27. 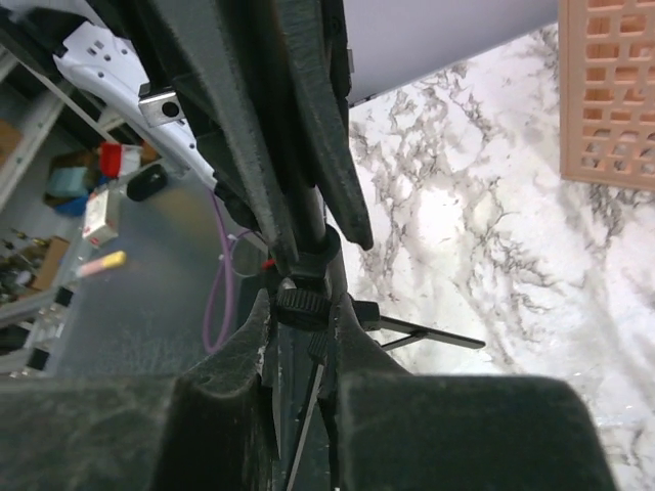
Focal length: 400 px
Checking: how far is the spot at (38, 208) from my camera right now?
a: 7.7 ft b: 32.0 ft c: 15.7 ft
a
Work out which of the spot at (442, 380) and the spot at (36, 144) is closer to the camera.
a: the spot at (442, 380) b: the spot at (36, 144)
a
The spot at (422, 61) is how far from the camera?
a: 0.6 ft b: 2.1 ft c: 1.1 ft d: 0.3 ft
b
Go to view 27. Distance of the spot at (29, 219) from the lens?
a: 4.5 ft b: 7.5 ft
b
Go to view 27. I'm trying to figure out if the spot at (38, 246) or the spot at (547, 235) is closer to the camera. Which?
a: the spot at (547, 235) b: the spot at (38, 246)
a
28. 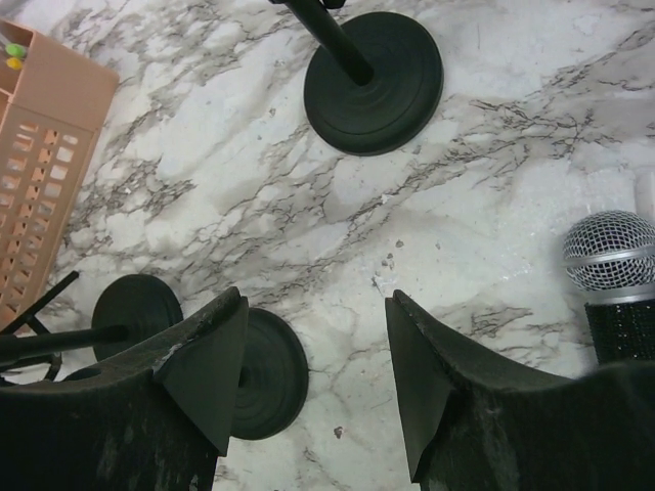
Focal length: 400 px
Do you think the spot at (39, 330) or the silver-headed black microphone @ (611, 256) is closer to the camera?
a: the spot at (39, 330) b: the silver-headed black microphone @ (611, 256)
b
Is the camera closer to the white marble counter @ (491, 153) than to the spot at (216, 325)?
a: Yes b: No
b
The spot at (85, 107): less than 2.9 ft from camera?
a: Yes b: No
a
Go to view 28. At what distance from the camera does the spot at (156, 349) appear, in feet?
0.3 ft
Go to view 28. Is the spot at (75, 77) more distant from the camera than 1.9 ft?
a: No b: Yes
a
